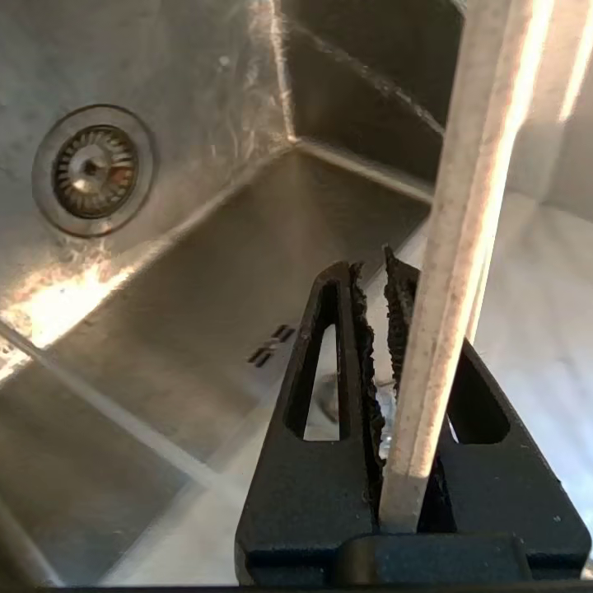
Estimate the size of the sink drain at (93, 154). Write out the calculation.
Real size ≈ 11.2 cm
Opposite edges: (93, 106), (93, 235)
Apparent size = 235 - 106 = 129 px
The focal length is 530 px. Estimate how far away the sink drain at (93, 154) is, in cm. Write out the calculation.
Depth = focal length × real size / apparent size = 530 × 11.2 / 129 = 46.0 cm
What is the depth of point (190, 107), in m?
0.503
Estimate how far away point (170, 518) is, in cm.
39.6
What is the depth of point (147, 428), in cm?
43.4
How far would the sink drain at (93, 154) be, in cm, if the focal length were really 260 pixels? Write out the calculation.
Depth = focal length × real size / apparent size = 260 × 11.2 / 129 = 22.6 cm
